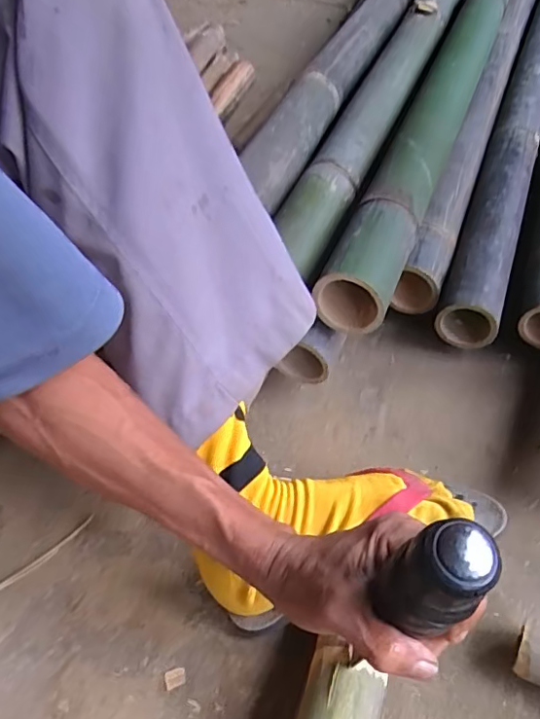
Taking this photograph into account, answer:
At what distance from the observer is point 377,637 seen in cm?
23.8

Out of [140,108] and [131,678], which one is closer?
[140,108]

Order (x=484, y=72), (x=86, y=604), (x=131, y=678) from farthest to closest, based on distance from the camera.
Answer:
(x=484, y=72) → (x=86, y=604) → (x=131, y=678)

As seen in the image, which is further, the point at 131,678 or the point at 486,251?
the point at 486,251

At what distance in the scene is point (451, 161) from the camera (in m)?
0.65

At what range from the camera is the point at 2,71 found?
323mm

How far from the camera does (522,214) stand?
23.11 inches

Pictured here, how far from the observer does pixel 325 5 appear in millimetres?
1213

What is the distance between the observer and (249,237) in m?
0.40

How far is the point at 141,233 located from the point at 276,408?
0.27 metres

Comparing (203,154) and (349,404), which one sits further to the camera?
(349,404)

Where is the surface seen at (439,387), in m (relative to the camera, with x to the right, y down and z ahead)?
(0.171, 0.029, 0.539)

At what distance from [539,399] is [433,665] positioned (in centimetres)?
34.9

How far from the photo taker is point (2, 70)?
32.4cm

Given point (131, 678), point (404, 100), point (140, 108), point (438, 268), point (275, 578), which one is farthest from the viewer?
point (404, 100)

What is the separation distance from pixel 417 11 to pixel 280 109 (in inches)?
12.60

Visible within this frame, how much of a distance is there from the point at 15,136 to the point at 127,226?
7.4cm

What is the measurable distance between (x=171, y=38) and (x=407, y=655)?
0.37 m

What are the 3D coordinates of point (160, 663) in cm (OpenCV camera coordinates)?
(-8.6, 24.3, 43.9)

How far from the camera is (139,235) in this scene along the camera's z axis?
0.35 metres

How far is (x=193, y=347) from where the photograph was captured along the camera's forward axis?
0.38m

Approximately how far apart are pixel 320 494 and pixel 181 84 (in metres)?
0.29

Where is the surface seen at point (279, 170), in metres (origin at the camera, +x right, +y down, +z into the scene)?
(0.013, -0.194, 0.590)
